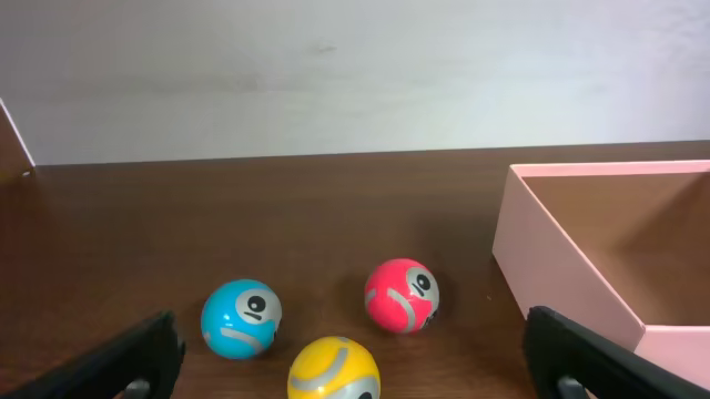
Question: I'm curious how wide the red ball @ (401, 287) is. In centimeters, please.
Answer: roughly 5.6 cm

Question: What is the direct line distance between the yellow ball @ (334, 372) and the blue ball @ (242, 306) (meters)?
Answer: roughly 0.085 m

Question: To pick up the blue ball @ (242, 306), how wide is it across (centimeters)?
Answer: roughly 5.4 cm

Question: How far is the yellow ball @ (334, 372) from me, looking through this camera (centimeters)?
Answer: roughly 20.8 cm

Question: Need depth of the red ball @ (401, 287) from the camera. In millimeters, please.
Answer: roughly 270 mm

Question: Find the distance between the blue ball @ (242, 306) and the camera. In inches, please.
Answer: roughly 10.0 in

